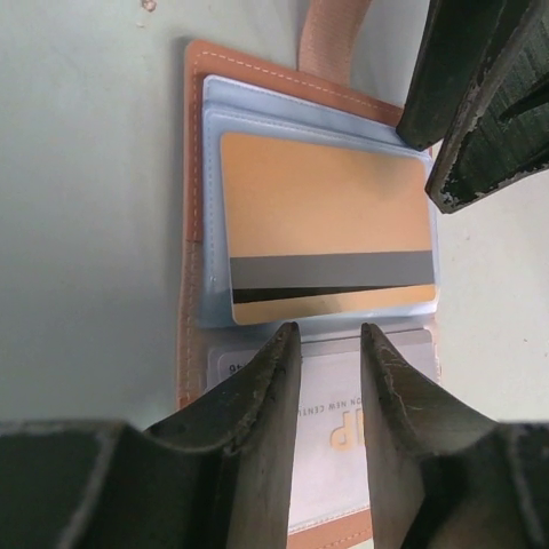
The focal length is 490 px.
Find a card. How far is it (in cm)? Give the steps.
Pixel: (326, 206)
Edges: (321, 146), (335, 312)
Size in the image = sqrt((335 - 321)**2 + (312 - 146)**2) = 167 px
Physical size ~ 5.4 cm
Depth = focal length * physical size / size in the image = 490 * 5.4 / 167 = 15.8 cm
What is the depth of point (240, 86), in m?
0.145
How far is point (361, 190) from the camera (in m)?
0.167
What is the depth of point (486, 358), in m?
0.226
